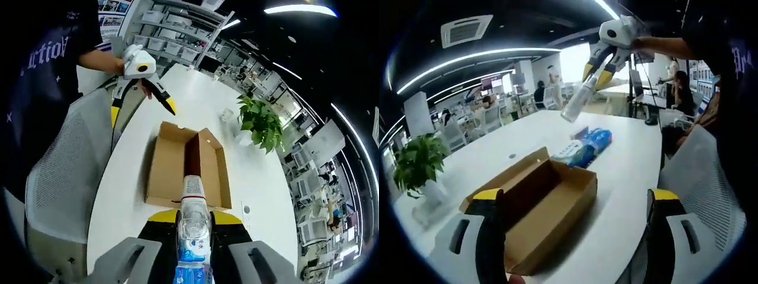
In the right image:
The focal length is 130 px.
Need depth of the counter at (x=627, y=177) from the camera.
about 35.8 centimetres
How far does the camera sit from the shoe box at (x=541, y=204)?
about 30.4 centimetres
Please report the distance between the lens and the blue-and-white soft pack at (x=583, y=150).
about 43.3 centimetres
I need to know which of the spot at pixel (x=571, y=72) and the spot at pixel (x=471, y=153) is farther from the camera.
the spot at pixel (x=571, y=72)
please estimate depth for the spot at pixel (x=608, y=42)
about 22.8 centimetres
